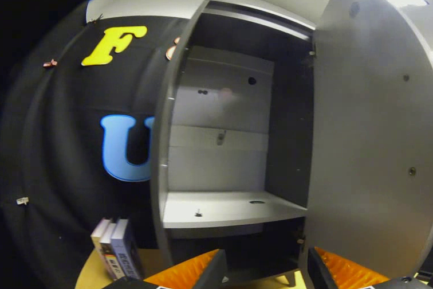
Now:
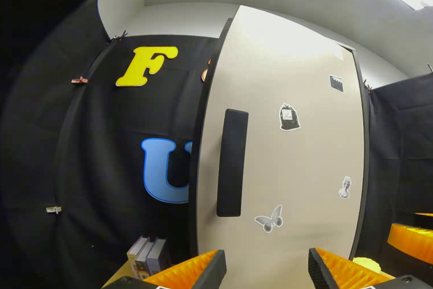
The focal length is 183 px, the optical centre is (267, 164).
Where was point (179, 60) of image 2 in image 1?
[146, 39]
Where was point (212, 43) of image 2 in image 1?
[182, 23]
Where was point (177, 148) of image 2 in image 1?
[137, 124]
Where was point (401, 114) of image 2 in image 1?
hidden
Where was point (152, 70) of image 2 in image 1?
[118, 49]
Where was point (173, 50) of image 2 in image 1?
[142, 29]
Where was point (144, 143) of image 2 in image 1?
[103, 120]
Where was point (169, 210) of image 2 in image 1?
[129, 189]
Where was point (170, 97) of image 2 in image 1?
[133, 74]
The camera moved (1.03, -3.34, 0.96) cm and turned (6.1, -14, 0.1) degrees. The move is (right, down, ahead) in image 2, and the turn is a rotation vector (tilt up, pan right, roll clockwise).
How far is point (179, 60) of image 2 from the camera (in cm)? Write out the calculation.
Same point in image 1: (146, 39)
Lens distortion: too large to triangulate
Depth by eye ≈ 75.8 cm
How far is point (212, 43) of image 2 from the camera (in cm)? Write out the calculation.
Same point in image 1: (182, 23)
Lens distortion: too large to triangulate
Depth by eye ≈ 85.0 cm
